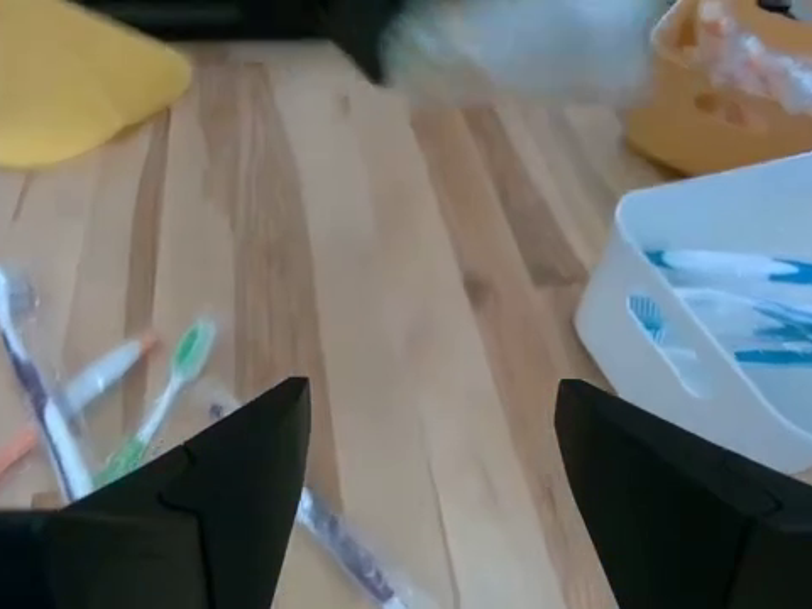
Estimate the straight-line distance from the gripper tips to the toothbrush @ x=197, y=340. roughly 212 millimeters
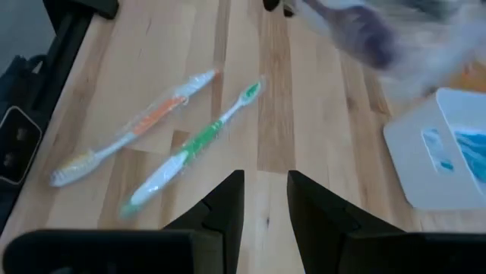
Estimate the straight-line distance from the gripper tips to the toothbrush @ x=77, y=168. roughly 166 millimeters
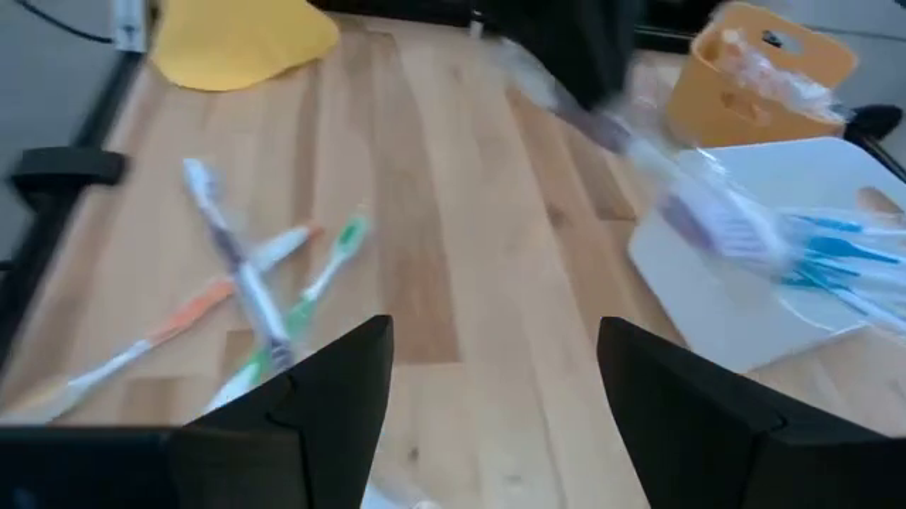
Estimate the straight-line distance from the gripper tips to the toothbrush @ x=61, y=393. roughly 235 millimeters
